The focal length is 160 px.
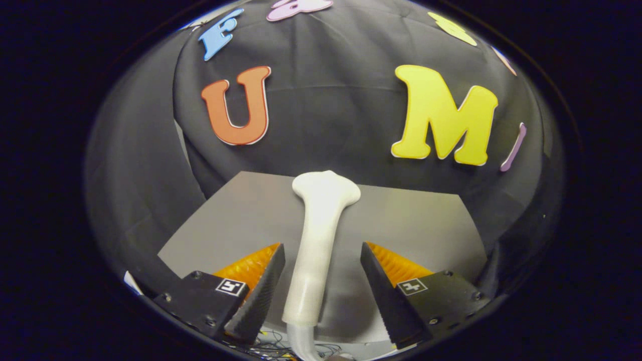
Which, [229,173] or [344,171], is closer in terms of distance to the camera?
[344,171]

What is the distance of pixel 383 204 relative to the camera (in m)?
0.220

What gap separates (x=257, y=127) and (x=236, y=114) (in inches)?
3.32

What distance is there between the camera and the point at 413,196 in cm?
23.3

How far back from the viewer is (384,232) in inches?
6.94

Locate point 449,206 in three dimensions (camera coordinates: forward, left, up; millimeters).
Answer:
(207, -205, -45)

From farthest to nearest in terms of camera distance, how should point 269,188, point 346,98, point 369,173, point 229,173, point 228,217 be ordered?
1. point 229,173
2. point 369,173
3. point 346,98
4. point 269,188
5. point 228,217

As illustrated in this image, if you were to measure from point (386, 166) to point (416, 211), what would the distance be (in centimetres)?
22.9

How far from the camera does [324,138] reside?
375mm

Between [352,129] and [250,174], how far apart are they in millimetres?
255

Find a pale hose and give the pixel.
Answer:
(301,343)

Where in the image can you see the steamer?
[319,235]

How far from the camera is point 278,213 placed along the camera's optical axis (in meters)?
0.204

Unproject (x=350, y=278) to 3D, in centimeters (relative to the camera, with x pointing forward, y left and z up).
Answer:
(12.7, -2.4, -10.5)

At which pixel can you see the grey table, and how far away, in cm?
(417,220), 18.9 cm

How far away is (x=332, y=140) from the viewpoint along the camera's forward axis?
0.376m

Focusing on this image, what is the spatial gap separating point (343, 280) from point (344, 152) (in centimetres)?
33.3

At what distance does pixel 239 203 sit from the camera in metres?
0.221

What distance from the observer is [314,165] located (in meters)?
0.424

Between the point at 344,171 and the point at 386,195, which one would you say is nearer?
the point at 386,195
